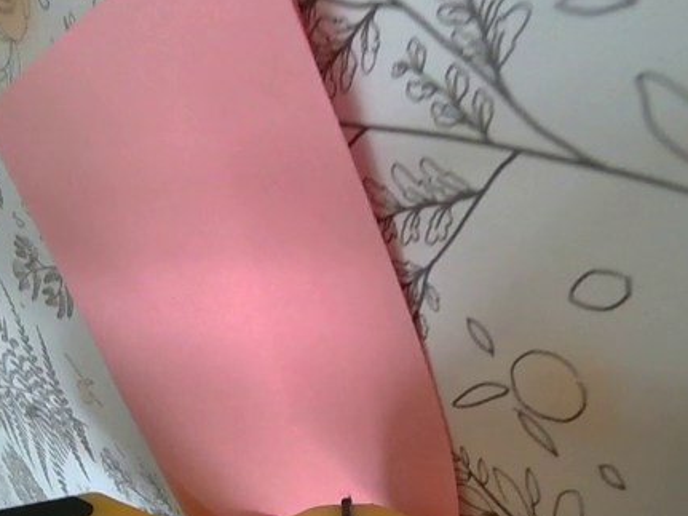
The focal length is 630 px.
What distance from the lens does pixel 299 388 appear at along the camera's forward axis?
4.02 inches

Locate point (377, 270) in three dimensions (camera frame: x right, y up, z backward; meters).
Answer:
(0.004, -0.002, -0.082)

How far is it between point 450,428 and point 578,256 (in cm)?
3.2

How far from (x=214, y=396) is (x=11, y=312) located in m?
0.133

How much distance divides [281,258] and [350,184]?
0.019 meters

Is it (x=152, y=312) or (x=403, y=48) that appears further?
(x=152, y=312)

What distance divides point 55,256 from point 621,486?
13.9 cm

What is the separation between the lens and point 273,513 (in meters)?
0.123

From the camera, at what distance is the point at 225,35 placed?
8.7 centimetres

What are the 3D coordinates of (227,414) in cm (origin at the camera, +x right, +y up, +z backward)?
(-2.3, -3.1, -12.2)

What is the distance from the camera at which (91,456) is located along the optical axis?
0.206 m

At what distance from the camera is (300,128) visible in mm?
83

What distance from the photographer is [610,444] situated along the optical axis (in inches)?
2.59

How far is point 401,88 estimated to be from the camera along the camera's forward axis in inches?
2.80

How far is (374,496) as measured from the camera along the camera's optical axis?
0.323 ft

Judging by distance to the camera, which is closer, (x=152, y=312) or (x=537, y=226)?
(x=537, y=226)

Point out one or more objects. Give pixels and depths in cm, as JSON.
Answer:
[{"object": "paper", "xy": [222, 232], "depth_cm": 10.1}]

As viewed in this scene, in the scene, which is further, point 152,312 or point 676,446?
point 152,312
